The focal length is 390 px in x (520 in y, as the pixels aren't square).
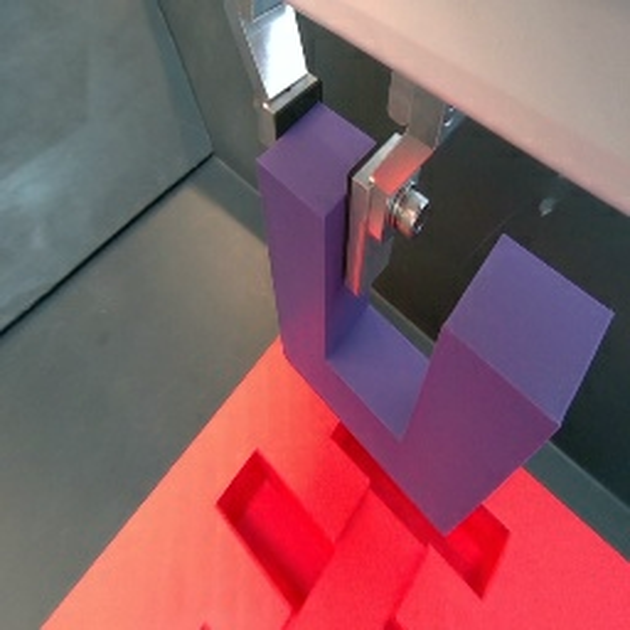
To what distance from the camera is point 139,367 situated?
0.33 metres

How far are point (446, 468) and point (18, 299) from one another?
38.0cm

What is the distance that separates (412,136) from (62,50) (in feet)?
1.32

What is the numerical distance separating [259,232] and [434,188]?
0.18 metres

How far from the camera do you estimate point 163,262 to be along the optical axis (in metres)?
0.38

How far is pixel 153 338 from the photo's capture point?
0.34m

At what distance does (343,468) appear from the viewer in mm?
230

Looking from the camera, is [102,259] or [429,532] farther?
[102,259]

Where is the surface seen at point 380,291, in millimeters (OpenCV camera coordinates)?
(65, -16, 348)

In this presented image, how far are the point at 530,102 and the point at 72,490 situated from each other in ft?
1.08

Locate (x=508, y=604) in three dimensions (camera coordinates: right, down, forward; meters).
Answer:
(0.103, 0.112, 0.196)

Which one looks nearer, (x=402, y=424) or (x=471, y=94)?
(x=471, y=94)

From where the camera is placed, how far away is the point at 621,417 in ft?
0.82

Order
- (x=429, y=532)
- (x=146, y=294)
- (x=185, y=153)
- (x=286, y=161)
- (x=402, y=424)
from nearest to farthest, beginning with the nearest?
(x=286, y=161)
(x=402, y=424)
(x=429, y=532)
(x=146, y=294)
(x=185, y=153)

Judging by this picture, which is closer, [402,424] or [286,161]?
[286,161]

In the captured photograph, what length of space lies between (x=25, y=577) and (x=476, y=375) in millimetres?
308

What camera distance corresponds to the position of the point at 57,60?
36.6 cm

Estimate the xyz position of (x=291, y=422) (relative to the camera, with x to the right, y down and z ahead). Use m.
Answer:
(-0.010, 0.051, 0.244)

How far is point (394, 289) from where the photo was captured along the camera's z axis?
0.34 metres

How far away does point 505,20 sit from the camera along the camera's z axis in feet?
0.19

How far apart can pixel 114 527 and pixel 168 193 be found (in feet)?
0.85

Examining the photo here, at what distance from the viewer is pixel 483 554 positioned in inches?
9.34

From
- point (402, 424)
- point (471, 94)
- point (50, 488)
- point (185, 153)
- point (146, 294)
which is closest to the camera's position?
point (471, 94)
